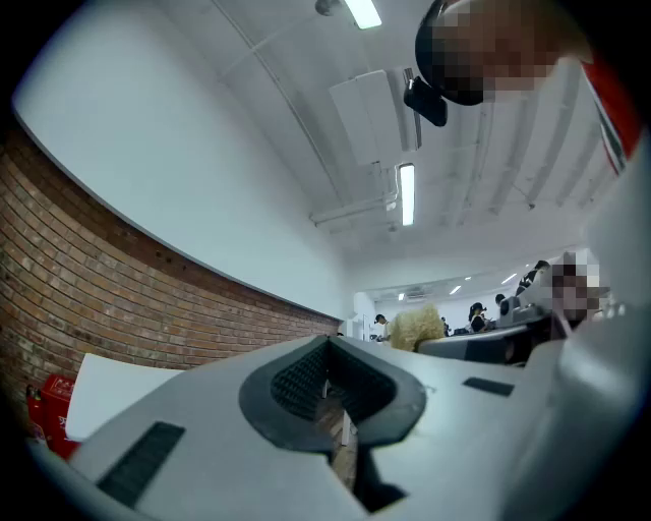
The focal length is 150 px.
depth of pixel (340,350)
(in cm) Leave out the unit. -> 9.7
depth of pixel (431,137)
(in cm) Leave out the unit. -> 159.1
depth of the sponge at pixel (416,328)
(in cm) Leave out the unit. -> 12.5
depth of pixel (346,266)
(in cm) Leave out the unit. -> 399.7
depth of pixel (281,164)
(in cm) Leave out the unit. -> 185.3
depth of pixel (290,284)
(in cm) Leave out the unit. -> 174.4
